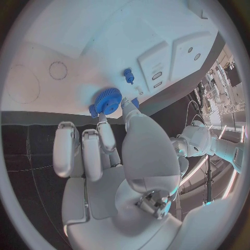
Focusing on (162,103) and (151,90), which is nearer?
(151,90)

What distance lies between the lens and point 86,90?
4.14 inches

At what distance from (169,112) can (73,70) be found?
704 mm

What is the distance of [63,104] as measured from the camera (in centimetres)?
10.2

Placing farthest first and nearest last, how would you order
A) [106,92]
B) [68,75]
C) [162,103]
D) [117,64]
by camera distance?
[162,103] → [106,92] → [117,64] → [68,75]

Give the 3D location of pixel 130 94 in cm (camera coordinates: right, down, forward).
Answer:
(2.0, -6.4, 17.4)

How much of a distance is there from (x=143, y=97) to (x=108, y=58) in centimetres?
17.0

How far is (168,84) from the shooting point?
0.610ft

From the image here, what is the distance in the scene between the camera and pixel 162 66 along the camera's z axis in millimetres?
105

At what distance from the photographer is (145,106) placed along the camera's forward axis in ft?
1.079

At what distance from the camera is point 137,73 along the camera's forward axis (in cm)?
11.5

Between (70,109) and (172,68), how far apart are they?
235 mm

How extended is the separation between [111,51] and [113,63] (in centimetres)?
1.6

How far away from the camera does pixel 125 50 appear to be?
0.071 m

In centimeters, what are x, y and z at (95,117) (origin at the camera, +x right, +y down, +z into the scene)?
(-6.3, -1.5, 15.5)

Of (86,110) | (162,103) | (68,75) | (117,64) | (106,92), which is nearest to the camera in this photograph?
(68,75)

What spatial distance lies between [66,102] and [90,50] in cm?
8.9

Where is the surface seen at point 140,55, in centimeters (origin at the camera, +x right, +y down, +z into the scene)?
(2.6, -8.2, 8.2)

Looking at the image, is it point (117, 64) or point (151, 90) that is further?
point (151, 90)

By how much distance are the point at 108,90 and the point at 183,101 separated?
699 millimetres

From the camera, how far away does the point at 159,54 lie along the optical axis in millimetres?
80

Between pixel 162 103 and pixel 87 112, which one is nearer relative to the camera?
pixel 87 112

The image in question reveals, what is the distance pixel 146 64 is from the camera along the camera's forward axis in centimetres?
9.3
